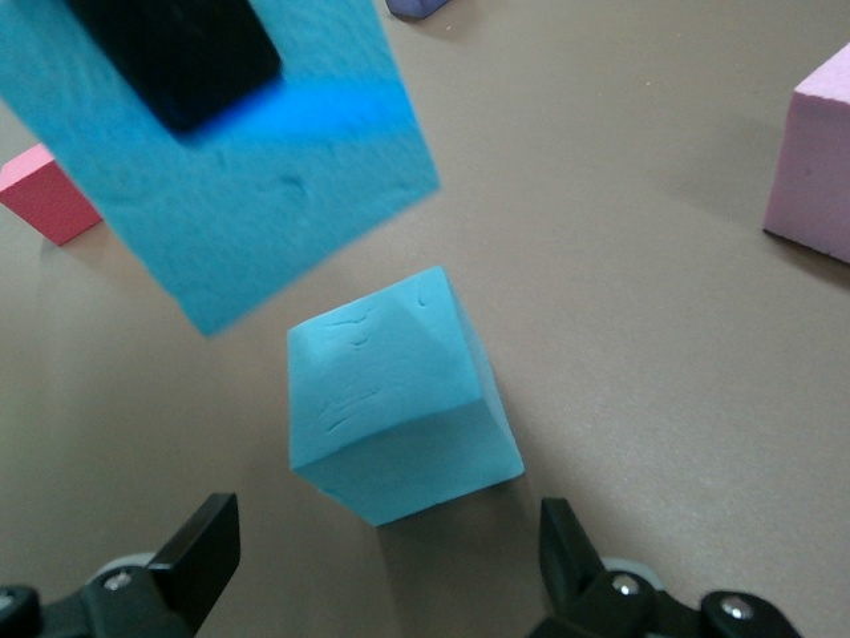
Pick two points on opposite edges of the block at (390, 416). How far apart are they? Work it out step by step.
Real size ≈ 8.2 cm
Opposite edges: (350, 303), (423, 508)
Size in pixels = √((423 − 350)² + (508 − 303)²) = 218 px
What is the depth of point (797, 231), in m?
0.205
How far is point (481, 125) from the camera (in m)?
0.335
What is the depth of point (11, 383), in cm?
34.9
